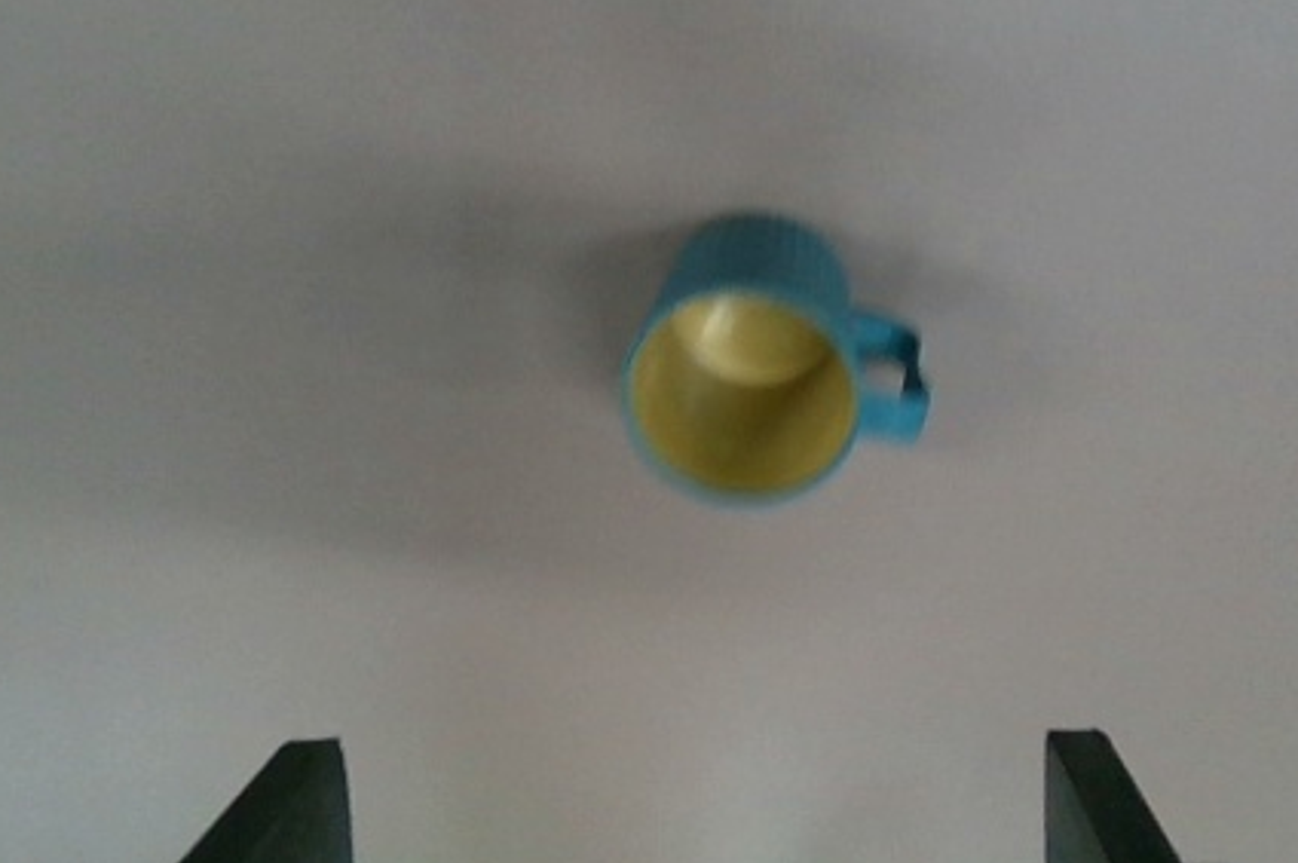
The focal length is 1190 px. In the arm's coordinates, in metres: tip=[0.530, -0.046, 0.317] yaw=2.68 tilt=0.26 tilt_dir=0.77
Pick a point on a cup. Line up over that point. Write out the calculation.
Cup: pixel (757, 377)
Going straight down, the gripper lands at: (808, 186)
Offset right in the picture ≈ -0.021 m
Offset up in the picture ≈ -0.081 m
Picture right, in the arm's axes = (cos(yaw), sin(yaw)) = (cos(2.68), sin(2.68)) = (-0.895, 0.445)
Picture up, in the arm's axes = (-sin(yaw), cos(yaw)) = (-0.445, -0.895)
Move = offset right × picture right + offset up × picture up = -0.021 × (-0.895, 0.445) + (-0.081) × (-0.445, -0.895) = (0.055, 0.063) m
Target = tip + move = (0.530, -0.046) + (0.055, 0.063) = (0.585, 0.017) m
Length of the move = √(0.055² + 0.063²) = 0.084 m
Lined up before moving (within 0.02 m)? 0.084 ≥ 0.02, so no
